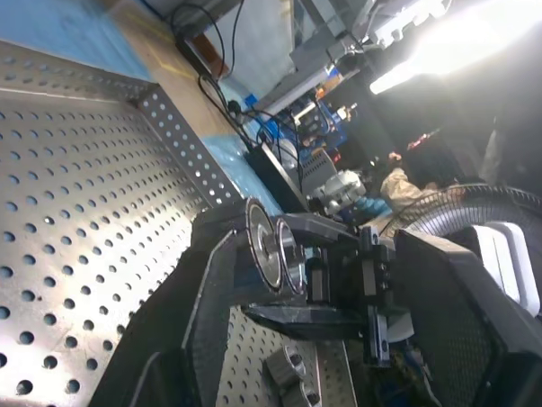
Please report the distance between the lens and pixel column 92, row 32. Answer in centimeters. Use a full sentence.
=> Pixel column 92, row 32 has a depth from the camera of 43.6 centimeters.
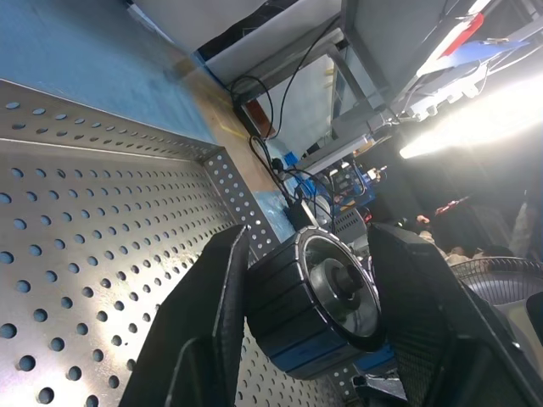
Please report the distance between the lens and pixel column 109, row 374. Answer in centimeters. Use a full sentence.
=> Pixel column 109, row 374 has a depth from the camera of 15.8 centimeters.
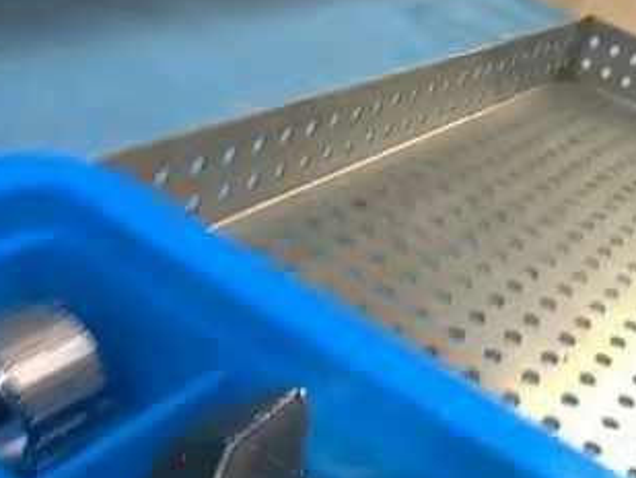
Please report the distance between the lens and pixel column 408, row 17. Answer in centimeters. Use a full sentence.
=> Pixel column 408, row 17 has a depth from the camera of 53.0 centimeters.
